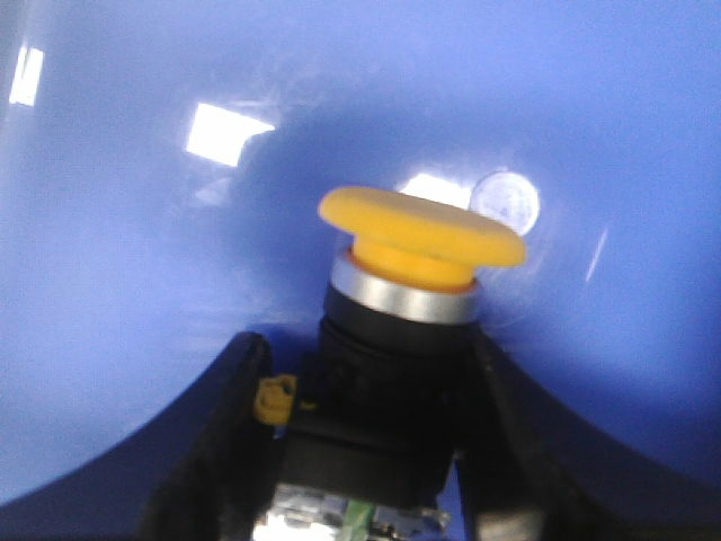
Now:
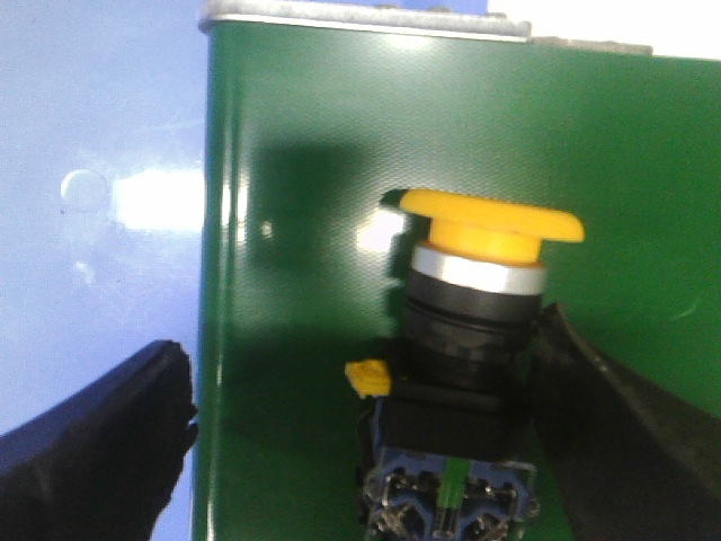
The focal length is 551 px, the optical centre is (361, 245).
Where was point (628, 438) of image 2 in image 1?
on the gripper
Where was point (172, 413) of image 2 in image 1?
on the gripper
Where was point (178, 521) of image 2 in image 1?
out of view
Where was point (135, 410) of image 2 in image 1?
on the gripper
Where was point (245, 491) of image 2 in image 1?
out of view
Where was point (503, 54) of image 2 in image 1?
out of view
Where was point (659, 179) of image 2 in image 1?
out of view
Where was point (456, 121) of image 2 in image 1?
out of view
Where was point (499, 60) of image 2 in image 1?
out of view
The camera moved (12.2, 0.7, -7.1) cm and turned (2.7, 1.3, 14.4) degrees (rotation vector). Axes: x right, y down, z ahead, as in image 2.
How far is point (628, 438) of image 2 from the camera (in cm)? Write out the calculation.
In image 1: it moves with the camera, so can't triangulate
Depth ≈ 7.9 cm
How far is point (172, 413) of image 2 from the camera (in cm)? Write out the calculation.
In image 1: it moves with the camera, so can't triangulate
Depth ≈ 10.0 cm
